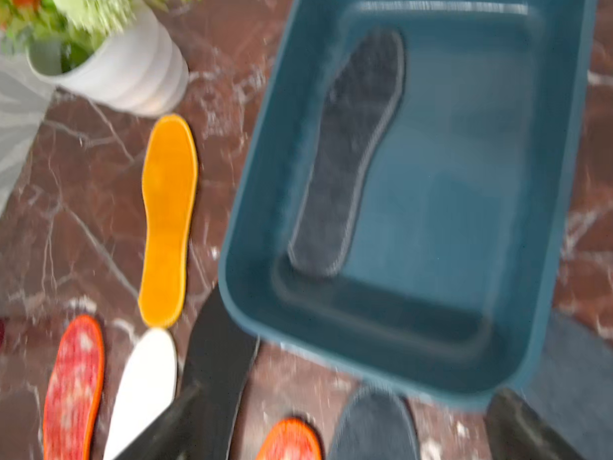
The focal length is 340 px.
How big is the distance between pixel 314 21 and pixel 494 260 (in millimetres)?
276

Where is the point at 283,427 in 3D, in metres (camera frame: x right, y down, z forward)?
(-0.018, 0.168, 0.323)

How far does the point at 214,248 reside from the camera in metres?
0.39

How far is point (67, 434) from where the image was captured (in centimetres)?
41.5

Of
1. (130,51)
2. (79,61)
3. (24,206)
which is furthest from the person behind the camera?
(24,206)

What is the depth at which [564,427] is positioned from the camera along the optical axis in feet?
0.78

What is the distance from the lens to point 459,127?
297mm

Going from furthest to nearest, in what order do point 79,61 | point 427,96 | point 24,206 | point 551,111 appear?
point 24,206
point 79,61
point 427,96
point 551,111

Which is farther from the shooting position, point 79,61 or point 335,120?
point 79,61

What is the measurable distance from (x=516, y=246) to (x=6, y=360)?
2.002 feet

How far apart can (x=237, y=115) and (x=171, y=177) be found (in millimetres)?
106

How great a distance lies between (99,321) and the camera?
17.18 inches

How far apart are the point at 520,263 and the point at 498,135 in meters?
0.11

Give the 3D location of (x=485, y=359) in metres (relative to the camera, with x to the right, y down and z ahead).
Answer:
(0.140, 0.093, 0.252)

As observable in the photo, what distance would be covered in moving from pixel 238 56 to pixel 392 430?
0.42 m

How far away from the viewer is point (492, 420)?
3.60 inches

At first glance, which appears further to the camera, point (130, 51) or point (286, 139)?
point (130, 51)

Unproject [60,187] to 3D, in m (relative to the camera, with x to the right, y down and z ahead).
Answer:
(-0.335, -0.057, 0.504)

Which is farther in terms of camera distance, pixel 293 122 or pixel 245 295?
pixel 293 122

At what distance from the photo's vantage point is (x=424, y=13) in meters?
0.32

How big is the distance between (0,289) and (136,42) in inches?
14.97

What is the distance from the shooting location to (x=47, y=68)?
0.38 metres

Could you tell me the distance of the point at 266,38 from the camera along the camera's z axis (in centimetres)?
41.3
